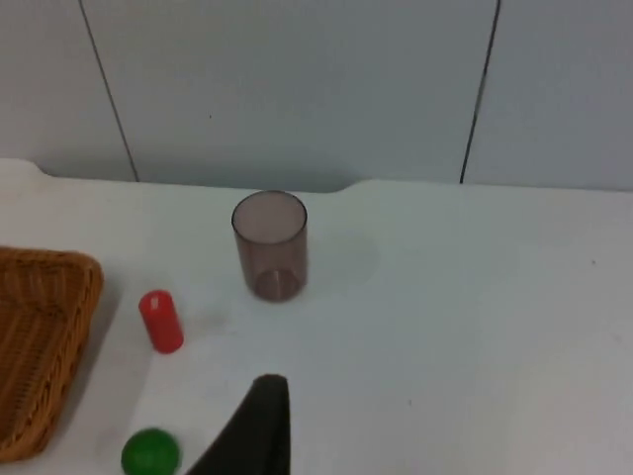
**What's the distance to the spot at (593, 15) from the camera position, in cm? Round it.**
55cm.

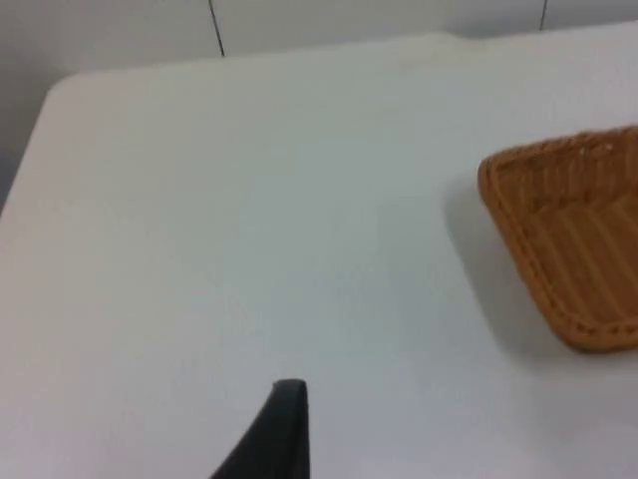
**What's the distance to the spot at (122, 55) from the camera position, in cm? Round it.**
76cm.

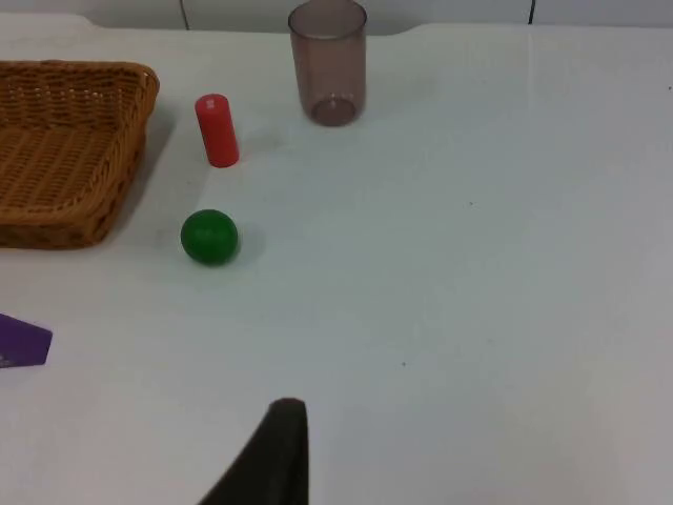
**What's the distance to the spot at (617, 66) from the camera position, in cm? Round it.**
66cm.

